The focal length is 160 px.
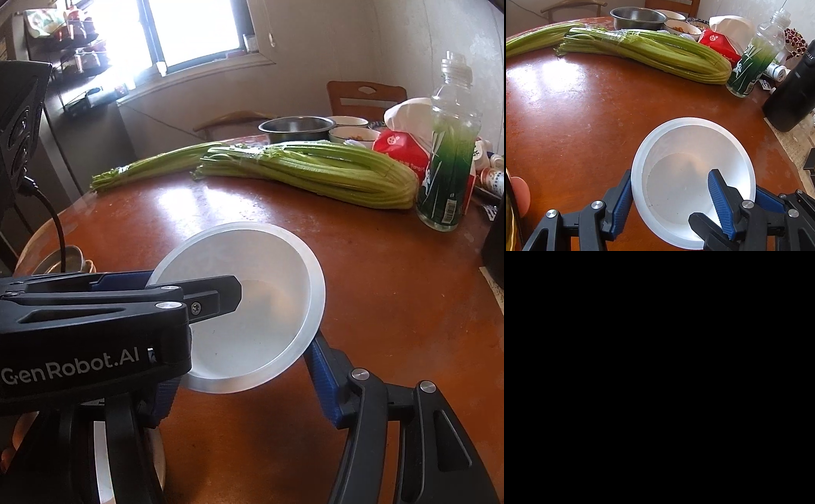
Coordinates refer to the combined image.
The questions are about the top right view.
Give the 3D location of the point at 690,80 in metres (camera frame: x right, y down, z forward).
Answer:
(0.063, -0.098, 0.339)

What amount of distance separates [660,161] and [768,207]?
113mm

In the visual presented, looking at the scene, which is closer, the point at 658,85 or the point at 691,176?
the point at 691,176

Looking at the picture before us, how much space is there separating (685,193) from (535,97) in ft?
0.943

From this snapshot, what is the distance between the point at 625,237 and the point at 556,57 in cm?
37.5

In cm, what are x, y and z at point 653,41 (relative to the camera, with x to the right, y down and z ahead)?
(-1.7, -17.5, 30.7)

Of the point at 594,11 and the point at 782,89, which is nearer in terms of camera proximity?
the point at 782,89

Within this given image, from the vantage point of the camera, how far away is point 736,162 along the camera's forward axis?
0.462ft

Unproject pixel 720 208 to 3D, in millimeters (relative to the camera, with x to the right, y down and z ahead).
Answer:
(35, 50, 84)

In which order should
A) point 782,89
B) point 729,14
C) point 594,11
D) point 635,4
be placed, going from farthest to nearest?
point 635,4, point 594,11, point 729,14, point 782,89

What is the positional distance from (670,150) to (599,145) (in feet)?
0.346

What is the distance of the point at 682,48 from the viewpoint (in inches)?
12.27

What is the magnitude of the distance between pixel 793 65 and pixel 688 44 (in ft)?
1.845

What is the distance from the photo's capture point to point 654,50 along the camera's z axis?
0.295m

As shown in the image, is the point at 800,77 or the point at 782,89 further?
the point at 782,89

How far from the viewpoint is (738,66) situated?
315 millimetres

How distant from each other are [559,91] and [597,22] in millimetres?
371

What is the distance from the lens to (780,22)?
20.1 cm

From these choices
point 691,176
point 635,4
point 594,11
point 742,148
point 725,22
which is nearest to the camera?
point 742,148

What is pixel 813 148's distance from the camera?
0.965 ft

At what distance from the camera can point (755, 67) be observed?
28.1 cm

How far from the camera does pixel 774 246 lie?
0.156 m

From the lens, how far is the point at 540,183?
156 mm
